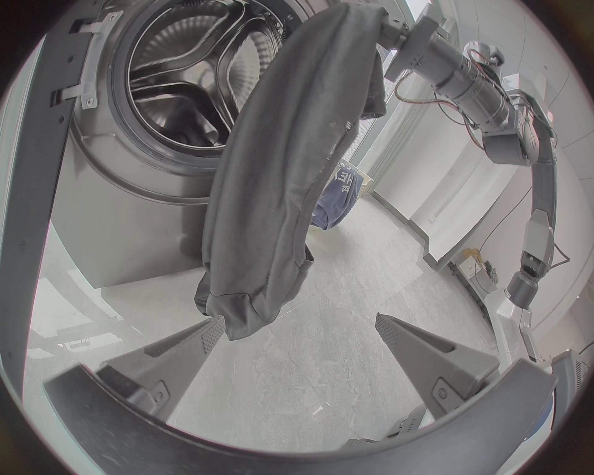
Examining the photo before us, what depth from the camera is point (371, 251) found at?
1.008 m

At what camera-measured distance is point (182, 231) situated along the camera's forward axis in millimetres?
285

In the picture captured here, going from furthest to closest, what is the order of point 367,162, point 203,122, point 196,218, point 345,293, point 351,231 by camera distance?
point 367,162 > point 351,231 > point 345,293 > point 203,122 > point 196,218

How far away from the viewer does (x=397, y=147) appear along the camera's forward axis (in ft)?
4.928

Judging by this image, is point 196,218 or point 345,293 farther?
point 345,293

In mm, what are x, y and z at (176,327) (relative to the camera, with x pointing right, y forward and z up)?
(-282, 287, -209)

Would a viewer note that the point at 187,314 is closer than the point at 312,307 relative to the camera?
Yes

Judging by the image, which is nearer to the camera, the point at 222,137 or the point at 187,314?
the point at 187,314

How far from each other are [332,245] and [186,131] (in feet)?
2.556

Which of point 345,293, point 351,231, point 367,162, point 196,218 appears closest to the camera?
point 196,218

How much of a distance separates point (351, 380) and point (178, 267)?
0.573m

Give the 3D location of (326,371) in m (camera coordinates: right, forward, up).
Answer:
(0.078, 0.362, -0.371)

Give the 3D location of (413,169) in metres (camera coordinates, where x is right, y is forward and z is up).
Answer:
(1.337, 1.550, 0.790)

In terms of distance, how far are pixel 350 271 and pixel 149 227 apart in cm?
75.8

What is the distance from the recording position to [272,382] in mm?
294

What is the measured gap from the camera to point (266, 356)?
0.338 m

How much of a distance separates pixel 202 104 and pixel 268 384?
73.8cm

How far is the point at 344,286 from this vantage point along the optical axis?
2.140ft

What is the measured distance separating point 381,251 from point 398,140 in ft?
4.291

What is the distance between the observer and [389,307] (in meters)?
0.680

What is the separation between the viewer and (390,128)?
131.7 cm

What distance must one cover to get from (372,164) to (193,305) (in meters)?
1.915

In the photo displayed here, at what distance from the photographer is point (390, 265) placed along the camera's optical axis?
1004 millimetres
